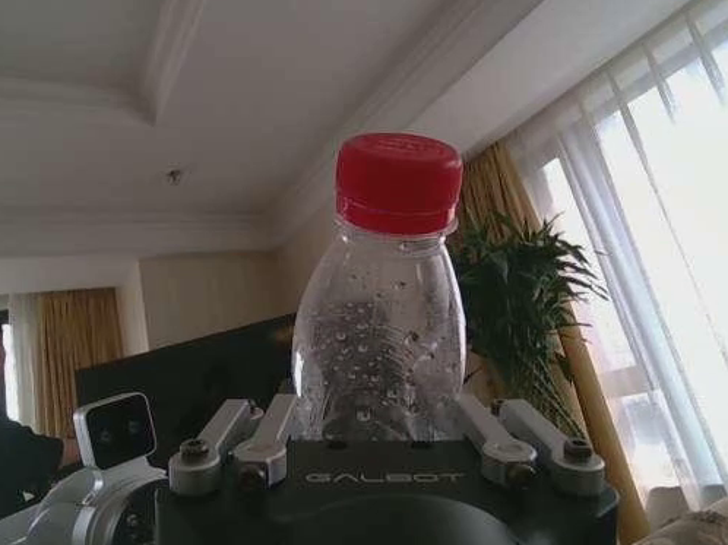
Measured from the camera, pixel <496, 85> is 2404 mm away.
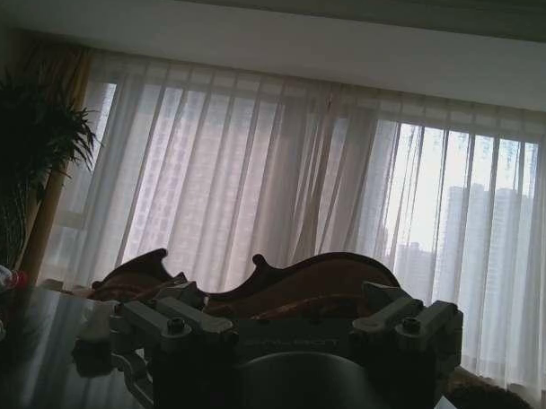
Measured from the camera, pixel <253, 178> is 2598 mm away.
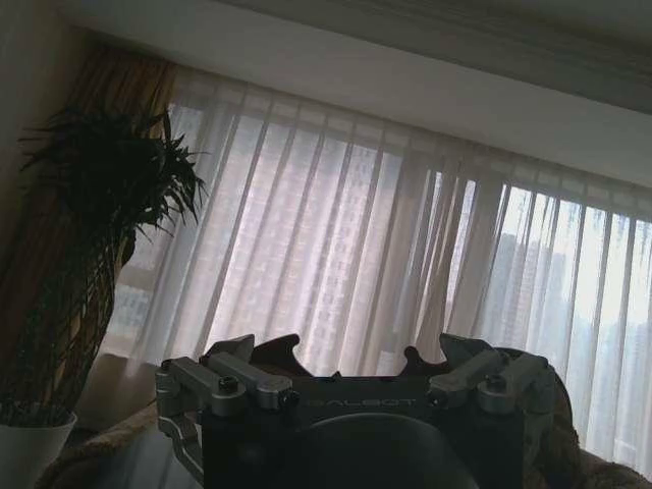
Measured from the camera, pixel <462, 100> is 2052 mm away.
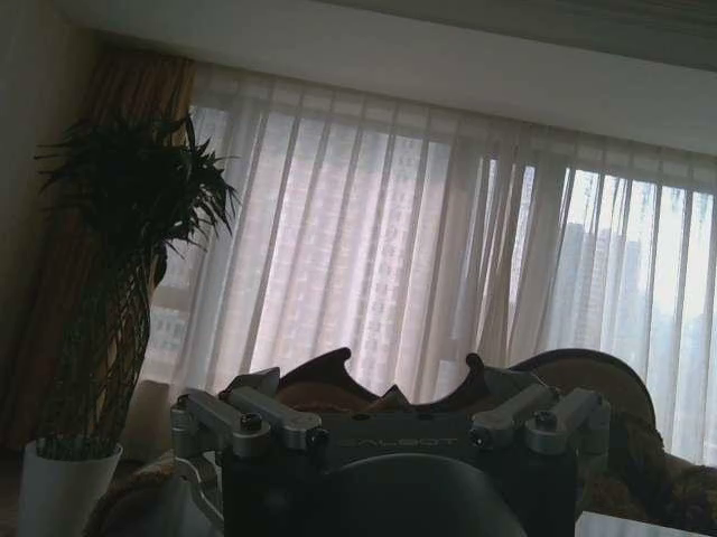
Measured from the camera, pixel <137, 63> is 2451 mm away.
